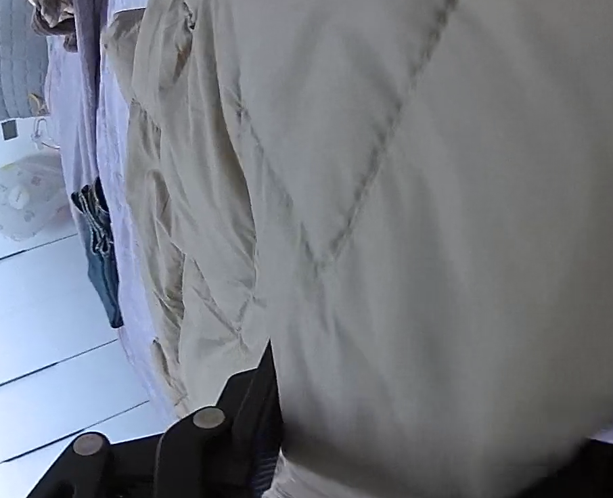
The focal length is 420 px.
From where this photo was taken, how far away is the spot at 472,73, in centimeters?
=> 6.0
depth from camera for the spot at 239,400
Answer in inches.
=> 3.6
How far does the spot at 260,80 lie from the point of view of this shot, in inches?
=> 3.9
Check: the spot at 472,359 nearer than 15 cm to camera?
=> yes
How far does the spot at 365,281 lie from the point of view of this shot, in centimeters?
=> 7.9
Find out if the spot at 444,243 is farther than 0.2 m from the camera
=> no
